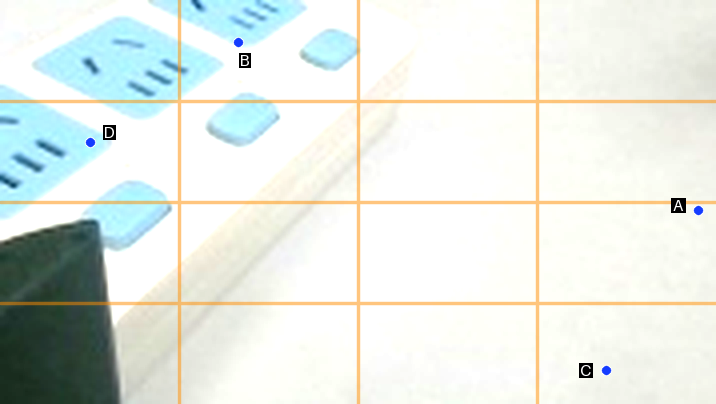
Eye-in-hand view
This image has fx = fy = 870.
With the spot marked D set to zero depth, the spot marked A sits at 6.7 centimetres.
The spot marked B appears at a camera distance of 23.4 centimetres.
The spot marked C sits 20.7 centimetres from the camera.
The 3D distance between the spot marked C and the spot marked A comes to 8.2 centimetres.
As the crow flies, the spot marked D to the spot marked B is 5.6 centimetres.
